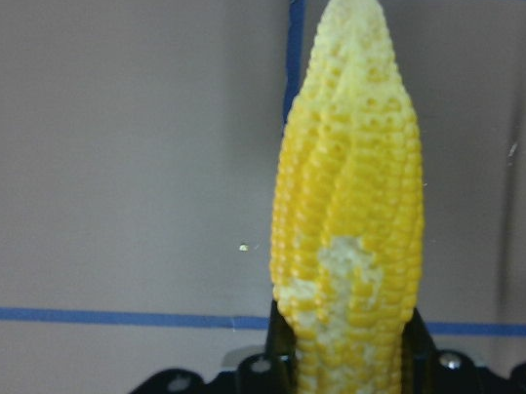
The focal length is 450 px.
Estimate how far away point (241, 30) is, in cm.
31.7
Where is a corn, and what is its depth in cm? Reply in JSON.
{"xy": [347, 227], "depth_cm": 11.7}
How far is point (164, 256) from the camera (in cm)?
33.8
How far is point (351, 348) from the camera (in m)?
0.122
